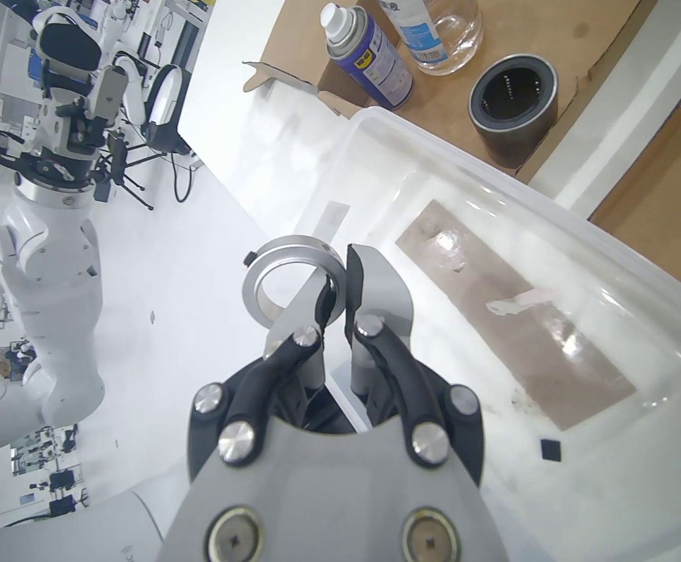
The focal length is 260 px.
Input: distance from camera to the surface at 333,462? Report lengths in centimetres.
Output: About 5.5 centimetres from the camera.
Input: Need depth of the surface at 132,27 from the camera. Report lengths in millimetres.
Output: It's 1905 millimetres away.
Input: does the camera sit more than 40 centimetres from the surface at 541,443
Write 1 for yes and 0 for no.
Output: 0
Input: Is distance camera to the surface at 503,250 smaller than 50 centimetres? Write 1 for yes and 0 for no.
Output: 1
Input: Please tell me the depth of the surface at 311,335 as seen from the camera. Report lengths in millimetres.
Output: About 86 millimetres.
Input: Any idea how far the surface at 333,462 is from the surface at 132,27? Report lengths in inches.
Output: The distance is about 130.3 inches.
